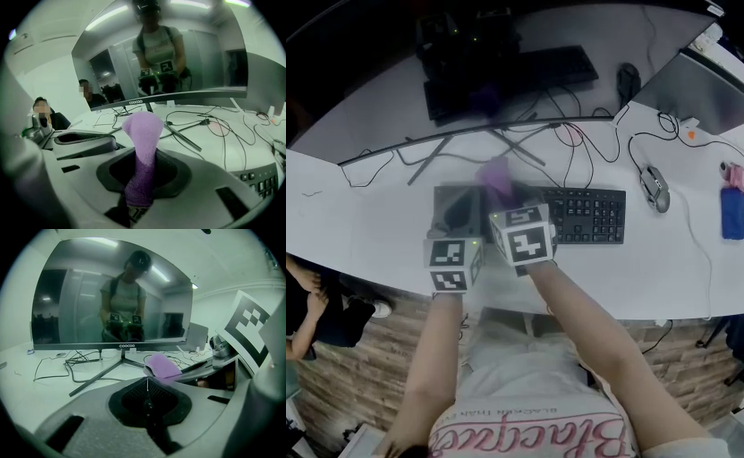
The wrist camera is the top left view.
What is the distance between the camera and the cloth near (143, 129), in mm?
99 mm.

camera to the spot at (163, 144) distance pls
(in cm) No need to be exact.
16 cm.

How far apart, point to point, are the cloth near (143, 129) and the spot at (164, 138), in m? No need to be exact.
0.11 m.

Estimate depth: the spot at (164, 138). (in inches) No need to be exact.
7 in.

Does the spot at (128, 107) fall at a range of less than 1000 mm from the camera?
Yes.

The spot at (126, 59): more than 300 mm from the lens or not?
No.

